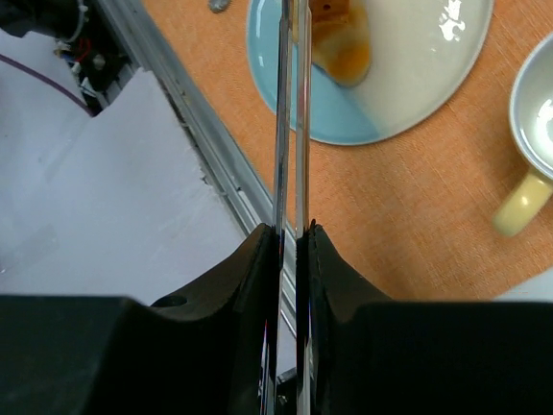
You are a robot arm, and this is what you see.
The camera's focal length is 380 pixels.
To approach the yellow handle, should a gripper at the image's centre head right or left in the picture?
A: left
B: right
B
Which side should I shove the yellow handle from, left or right, so it slides out of the frame across the closer side edge?
A: left
B: right
A
